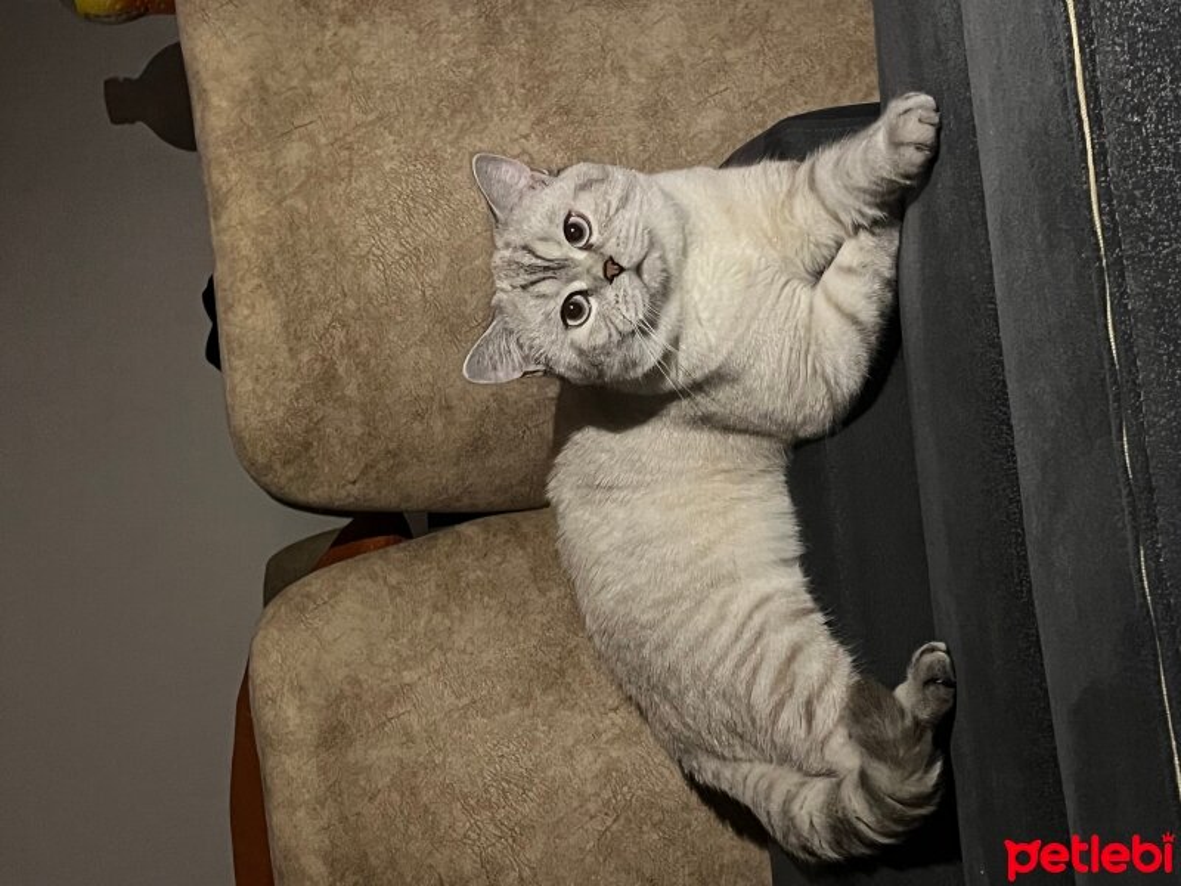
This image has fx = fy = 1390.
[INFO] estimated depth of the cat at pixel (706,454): 755 mm
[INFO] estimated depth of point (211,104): 781 mm
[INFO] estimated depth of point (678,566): 744 mm
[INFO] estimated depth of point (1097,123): 510 mm
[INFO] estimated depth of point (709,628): 729 mm
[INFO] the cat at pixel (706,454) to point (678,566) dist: 63 mm
